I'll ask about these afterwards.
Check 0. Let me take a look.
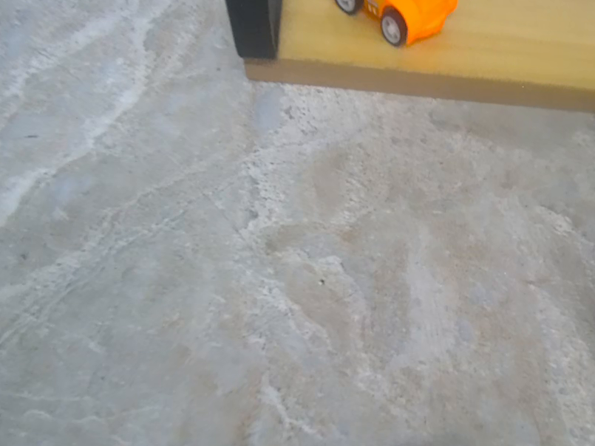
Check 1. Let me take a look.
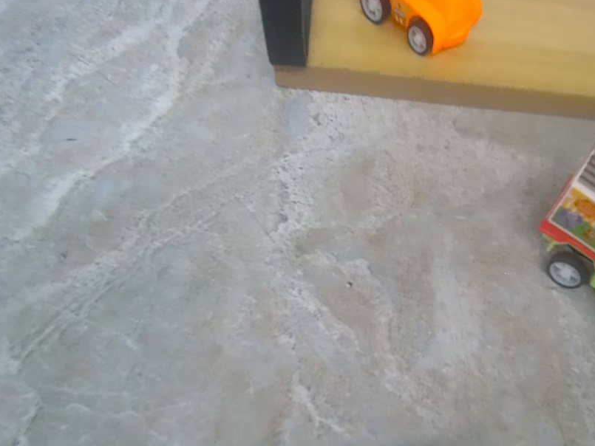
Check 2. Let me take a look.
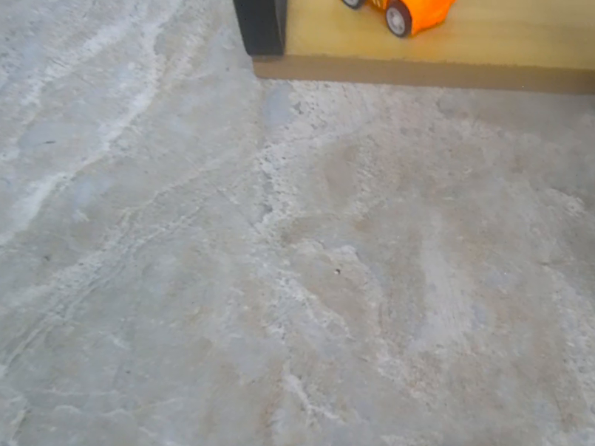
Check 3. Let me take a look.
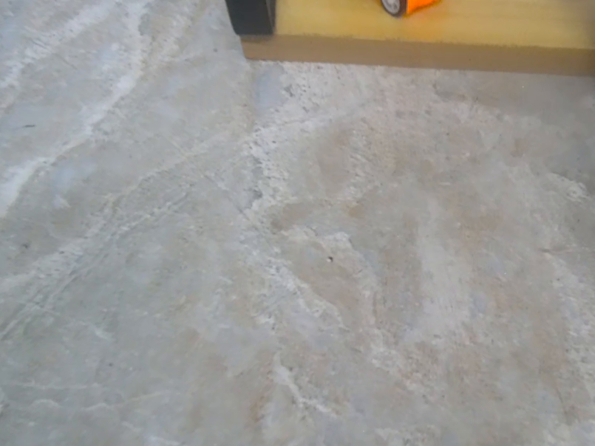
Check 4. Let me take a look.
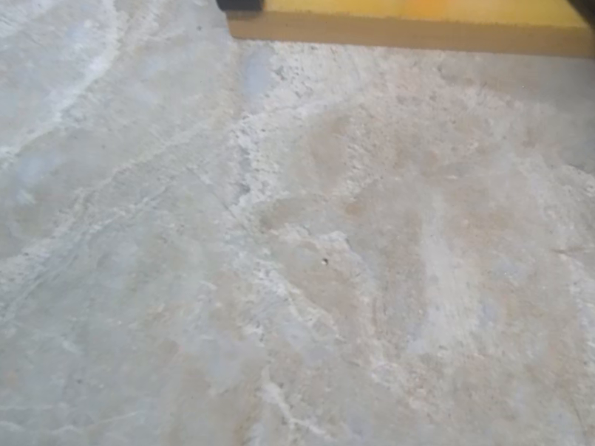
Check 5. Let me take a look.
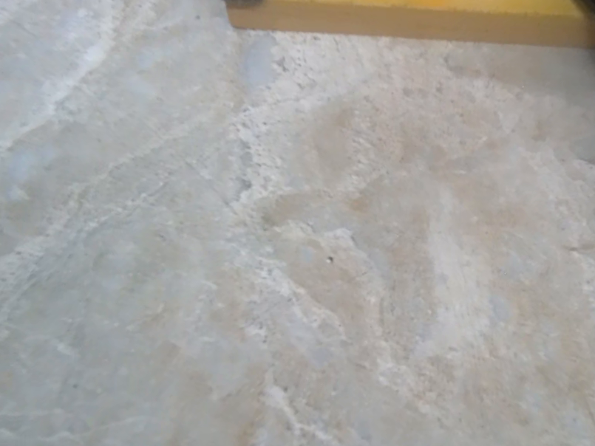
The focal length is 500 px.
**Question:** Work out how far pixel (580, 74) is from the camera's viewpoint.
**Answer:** 6.1 inches.

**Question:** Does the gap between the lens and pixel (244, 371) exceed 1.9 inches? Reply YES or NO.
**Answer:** YES.

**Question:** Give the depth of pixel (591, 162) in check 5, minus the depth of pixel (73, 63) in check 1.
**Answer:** -2.7 inches.

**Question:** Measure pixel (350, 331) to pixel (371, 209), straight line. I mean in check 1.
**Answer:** 1.6 inches.

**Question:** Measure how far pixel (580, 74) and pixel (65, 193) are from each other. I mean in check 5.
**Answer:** 6.2 inches.

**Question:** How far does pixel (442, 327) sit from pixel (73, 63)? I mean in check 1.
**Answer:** 6.2 inches.

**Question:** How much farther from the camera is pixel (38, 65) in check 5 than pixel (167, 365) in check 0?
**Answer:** 0.9 inches.

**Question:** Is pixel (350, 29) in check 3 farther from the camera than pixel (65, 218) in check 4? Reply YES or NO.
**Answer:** YES.

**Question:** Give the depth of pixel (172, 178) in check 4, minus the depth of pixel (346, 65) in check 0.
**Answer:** -1.3 inches.

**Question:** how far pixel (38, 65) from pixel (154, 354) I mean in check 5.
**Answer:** 3.6 inches.

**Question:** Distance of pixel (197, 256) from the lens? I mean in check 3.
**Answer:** 6.1 inches.

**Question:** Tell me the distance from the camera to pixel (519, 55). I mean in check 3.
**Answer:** 7.0 inches.

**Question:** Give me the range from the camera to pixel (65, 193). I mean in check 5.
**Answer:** 5.8 inches.

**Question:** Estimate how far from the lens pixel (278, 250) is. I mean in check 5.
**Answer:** 5.3 inches.

